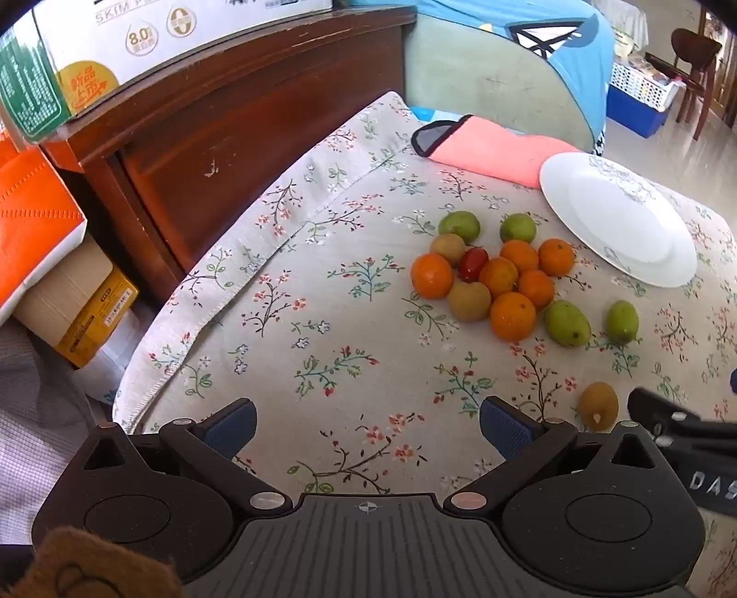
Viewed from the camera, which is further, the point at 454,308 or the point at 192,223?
the point at 192,223

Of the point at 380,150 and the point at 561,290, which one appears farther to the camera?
the point at 380,150

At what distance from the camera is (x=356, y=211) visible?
318 mm

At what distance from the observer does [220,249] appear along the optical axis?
0.26m

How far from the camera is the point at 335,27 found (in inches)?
10.19

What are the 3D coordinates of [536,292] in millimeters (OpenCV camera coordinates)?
(118, -18, 223)

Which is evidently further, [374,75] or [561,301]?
[374,75]

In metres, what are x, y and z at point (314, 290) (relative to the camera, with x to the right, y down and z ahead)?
(-0.042, -0.022, 0.266)

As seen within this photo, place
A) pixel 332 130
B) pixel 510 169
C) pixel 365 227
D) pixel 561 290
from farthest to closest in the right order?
1. pixel 332 130
2. pixel 510 169
3. pixel 365 227
4. pixel 561 290

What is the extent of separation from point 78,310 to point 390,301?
33.6cm

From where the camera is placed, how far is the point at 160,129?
18.9 centimetres

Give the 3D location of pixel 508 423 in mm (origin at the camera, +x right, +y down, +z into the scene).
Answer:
(49, 37, 110)

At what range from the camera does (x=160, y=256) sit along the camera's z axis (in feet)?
0.83

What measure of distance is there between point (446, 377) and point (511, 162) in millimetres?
263

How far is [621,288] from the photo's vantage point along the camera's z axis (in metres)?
0.24

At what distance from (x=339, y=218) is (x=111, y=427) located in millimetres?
277

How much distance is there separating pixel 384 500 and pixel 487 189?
341 mm

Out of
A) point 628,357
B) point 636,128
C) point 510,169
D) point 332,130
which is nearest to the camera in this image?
point 628,357

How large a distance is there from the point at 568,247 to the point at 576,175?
0.510ft

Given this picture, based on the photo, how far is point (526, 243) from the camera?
0.810ft

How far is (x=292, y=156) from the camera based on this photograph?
32.5cm

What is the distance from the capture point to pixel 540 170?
1.017 feet

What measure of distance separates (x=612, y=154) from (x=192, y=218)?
1.51 m
